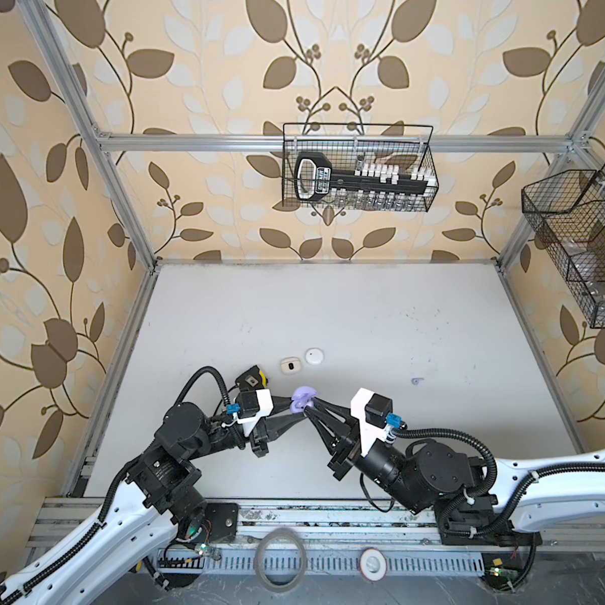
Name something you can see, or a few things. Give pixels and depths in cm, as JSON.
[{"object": "white earbud charging case", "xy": [314, 356], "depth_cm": 98.4}, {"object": "grey tape roll", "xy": [283, 533], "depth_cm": 69.8}]
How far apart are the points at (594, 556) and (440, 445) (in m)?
0.619
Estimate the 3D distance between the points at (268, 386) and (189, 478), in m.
0.398
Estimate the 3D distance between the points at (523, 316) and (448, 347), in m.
0.303
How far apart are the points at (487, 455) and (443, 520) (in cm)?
16.3
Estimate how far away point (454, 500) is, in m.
0.425
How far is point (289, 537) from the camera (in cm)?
69.7
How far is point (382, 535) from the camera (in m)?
0.740
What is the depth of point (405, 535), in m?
0.740
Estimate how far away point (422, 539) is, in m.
0.741
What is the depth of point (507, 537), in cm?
63.6
